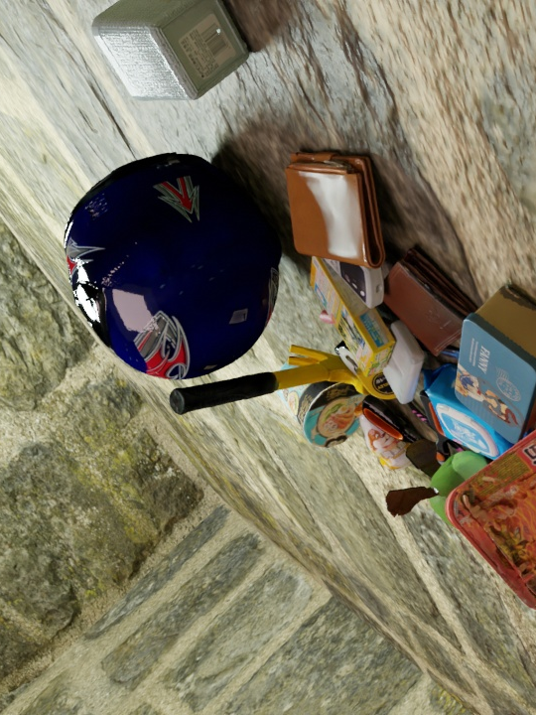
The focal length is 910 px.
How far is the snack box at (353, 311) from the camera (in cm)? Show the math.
Endpoints: (316, 257), (378, 374)
Real size: about 15.2 cm
Size in pixels = sqrt((378 - 316)^2 + (374 - 257)^2) = 132 px
Depth = focal length * real size / size in pixels = 910 * 15.2 / 132 = 104.8 cm
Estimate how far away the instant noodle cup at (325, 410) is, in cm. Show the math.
Endpoints: (278, 395), (364, 395)
Real size: about 12.7 cm
Size in pixels = 364 - 278 = 86 px
Depth = focal length * real size / size in pixels = 910 * 12.7 / 86 = 134.4 cm
